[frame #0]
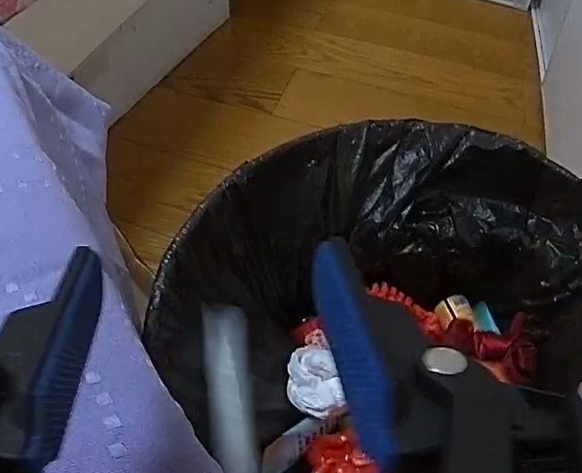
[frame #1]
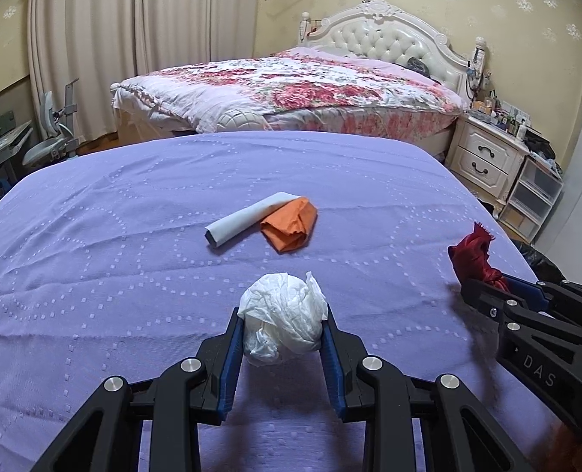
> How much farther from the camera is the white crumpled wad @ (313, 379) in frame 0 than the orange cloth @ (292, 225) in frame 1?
8.7 cm
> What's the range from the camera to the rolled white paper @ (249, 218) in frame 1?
approximately 20.2 cm
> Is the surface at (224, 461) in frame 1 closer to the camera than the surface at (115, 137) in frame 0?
yes
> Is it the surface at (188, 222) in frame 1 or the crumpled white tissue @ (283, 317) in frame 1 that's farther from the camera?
the surface at (188, 222) in frame 1
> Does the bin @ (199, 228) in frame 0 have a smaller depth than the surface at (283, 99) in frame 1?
yes
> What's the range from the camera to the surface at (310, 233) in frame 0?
approximately 32.1 cm
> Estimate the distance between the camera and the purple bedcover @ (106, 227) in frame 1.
approximately 19.9 cm
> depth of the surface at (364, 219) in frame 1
approximately 22.6 cm
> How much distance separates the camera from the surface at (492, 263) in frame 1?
approximately 19.3 cm
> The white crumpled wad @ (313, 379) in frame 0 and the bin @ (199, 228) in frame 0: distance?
approximately 9.9 cm
